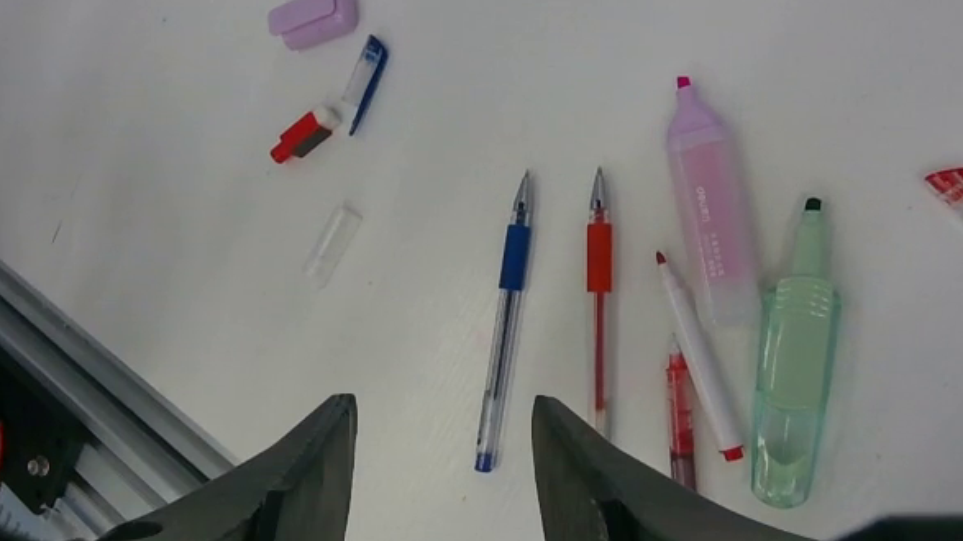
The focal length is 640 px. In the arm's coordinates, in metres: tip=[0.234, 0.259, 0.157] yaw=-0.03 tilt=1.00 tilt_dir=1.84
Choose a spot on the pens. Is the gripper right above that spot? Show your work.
Pens: at (504, 322)
Going straight down, the gripper lands at: (584, 390)
Gap right in the image ≈ -0.036 m
Gap up in the image ≈ 0.031 m
Image right, in the arm's axes = (cos(yaw), sin(yaw)) = (cos(-0.03), sin(-0.03)) = (1.000, -0.030)
Image up, in the arm's axes = (-sin(yaw), cos(yaw)) = (0.030, 1.000)
Move = gap right · image right + gap up · image up = -0.036 · (1.000, -0.030) + 0.031 · (0.030, 1.000) = (-0.035, 0.032) m
Target = tip + move = (0.234, 0.259) + (-0.035, 0.032) = (0.199, 0.291) m
Distance to move = √((-0.035)² + 0.032²) = 0.047 m
Lined up (within 0.02 m)? 0.047 ≥ 0.02, so no
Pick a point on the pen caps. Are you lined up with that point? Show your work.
Pen caps: at (314, 15)
Going straight down, the gripper lands at: (584, 390)
Gap right in the image ≈ -0.128 m
Gap up in the image ≈ 0.189 m
Image right, in the arm's axes = (cos(yaw), sin(yaw)) = (cos(-0.03), sin(-0.03)) = (1.000, -0.030)
Image up, in the arm's axes = (-sin(yaw), cos(yaw)) = (0.030, 1.000)
Move = gap right · image right + gap up · image up = -0.128 · (1.000, -0.030) + 0.189 · (0.030, 1.000) = (-0.122, 0.193) m
Target = tip + move = (0.234, 0.259) + (-0.122, 0.193) = (0.112, 0.452) m
Distance to move = √((-0.122)² + 0.193²) = 0.228 m
Lined up (within 0.02 m)? 0.228 ≥ 0.02, so no
